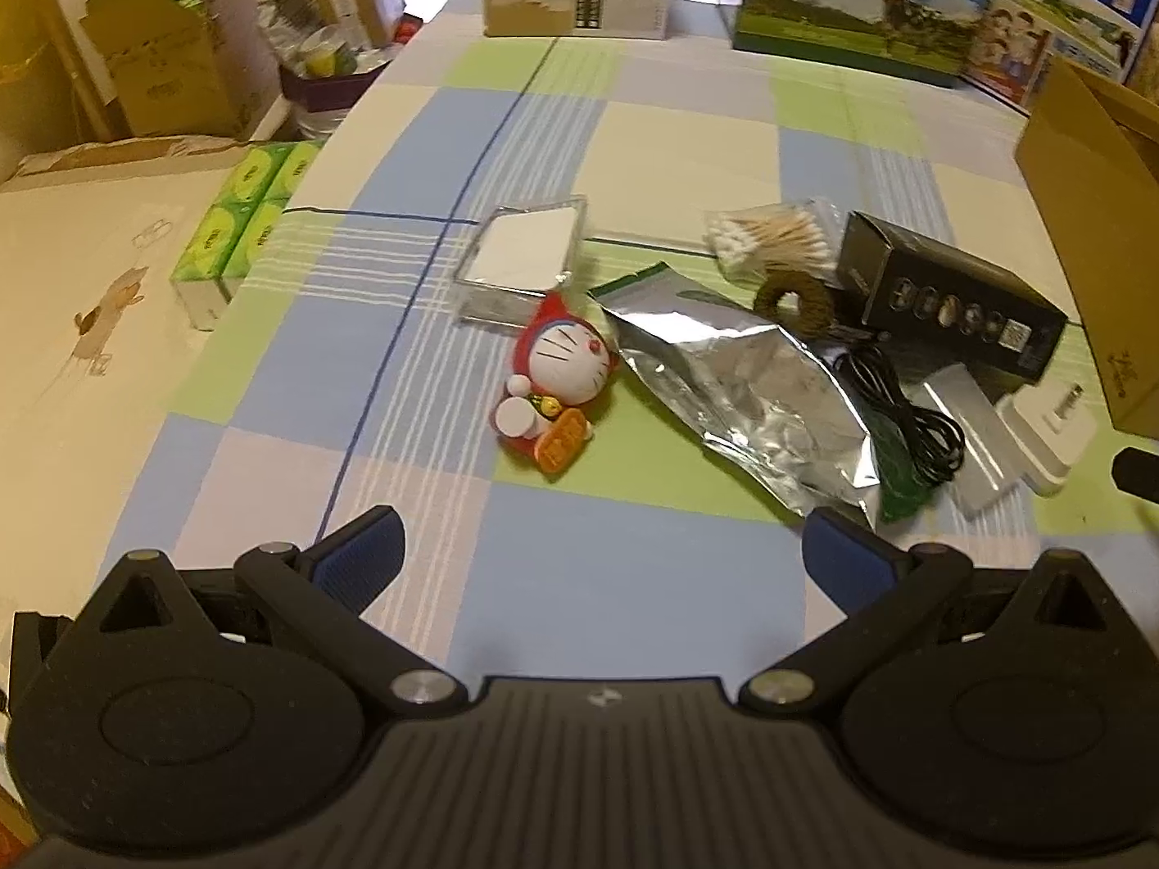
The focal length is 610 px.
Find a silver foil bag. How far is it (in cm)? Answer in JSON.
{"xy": [733, 377], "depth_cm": 28.1}
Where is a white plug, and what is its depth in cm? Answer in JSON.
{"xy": [1052, 424], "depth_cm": 27.6}
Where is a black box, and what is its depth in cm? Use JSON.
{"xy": [906, 284], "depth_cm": 28.3}
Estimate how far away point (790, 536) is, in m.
0.269
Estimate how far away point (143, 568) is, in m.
0.072
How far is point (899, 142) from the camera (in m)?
0.487
